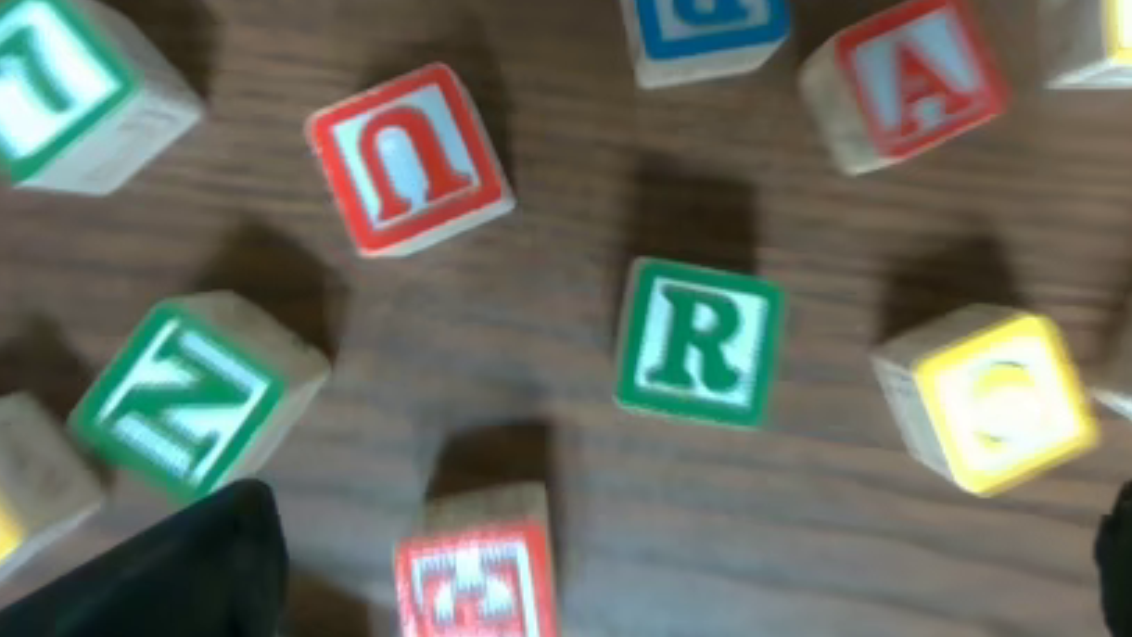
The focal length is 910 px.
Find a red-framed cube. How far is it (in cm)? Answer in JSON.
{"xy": [404, 148], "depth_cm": 17.6}
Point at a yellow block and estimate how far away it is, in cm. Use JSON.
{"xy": [1002, 393], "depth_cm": 18.6}
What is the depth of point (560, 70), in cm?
21.0
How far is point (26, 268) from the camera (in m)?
0.196
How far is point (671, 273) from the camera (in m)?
0.180
